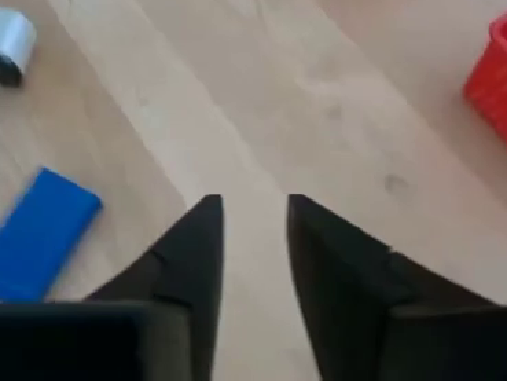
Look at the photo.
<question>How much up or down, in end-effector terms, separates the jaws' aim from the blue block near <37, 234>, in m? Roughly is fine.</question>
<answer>down: 0.06</answer>
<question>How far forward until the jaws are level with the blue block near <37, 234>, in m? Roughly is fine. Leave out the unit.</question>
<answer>0.08</answer>
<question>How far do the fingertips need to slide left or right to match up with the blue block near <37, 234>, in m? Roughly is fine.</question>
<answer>left: 0.09</answer>
